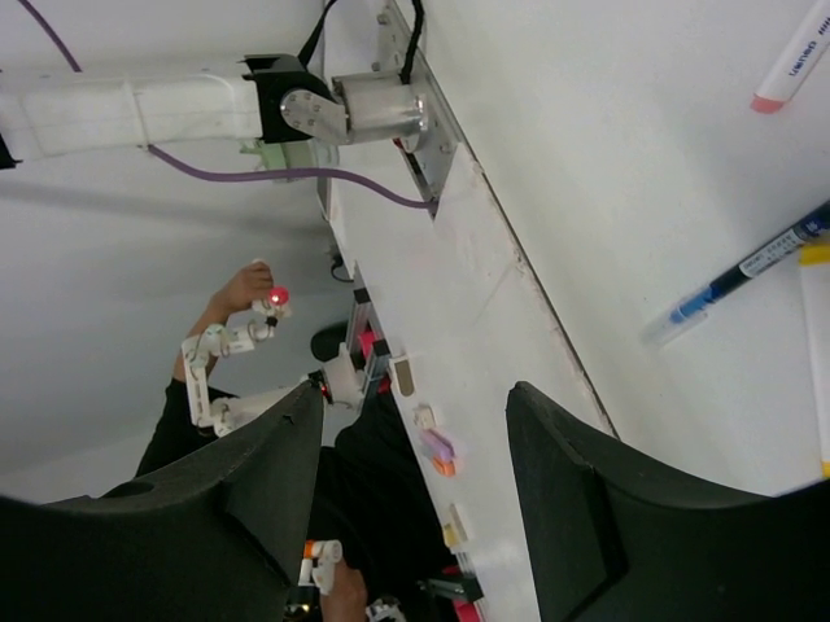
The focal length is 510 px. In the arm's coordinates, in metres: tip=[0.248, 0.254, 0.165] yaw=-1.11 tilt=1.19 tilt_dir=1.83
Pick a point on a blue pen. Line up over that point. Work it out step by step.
Blue pen: at (690, 311)
Where the gripper would land: (813, 267)
Offset right in the picture: about -0.044 m
Offset up in the picture: about -0.055 m
Picture right, in the arm's axes = (cos(yaw), sin(yaw)) = (cos(-1.11), sin(-1.11)) = (0.445, -0.896)
Picture up, in the arm's axes = (-sin(yaw), cos(yaw)) = (0.896, 0.445)
Move = offset right * picture right + offset up * picture up = -0.044 * (0.445, -0.896) + (-0.055) * (0.896, 0.445) = (-0.069, 0.015) m
New position = tip + move = (0.248, 0.254) + (-0.069, 0.015) = (0.179, 0.269) m
Length of the move = sqrt((-0.069)^2 + 0.015^2) = 0.071 m
Already lined up (within 0.02 m)? 0.071 >= 0.02, so no
